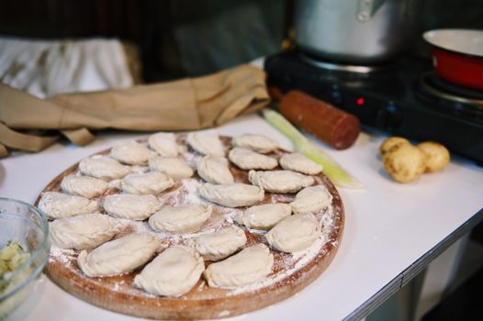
Q1. Does the raw potato at (405, 162) appear deeper in the image than the homemade dumpling at (118, 255)?
(A) No
(B) Yes
A1. (B)

Q2. Distance of the green leek from the lens?
(A) 42 inches
(B) 21 inches
A2. (A)

Q3. Can you tell how far the wooden rolling pin is from the camera?
(A) 77 inches
(B) 44 inches
A3. (B)

Q4. Are the camera and pixel (476, 153) separated by more than 20 inches?
(A) No
(B) Yes
A4. (B)

Q5. Looking at this photo, what's the depth of pixel (404, 127)?
(A) 29 inches
(B) 43 inches
(C) 20 inches
(D) 14 inches
A5. (B)

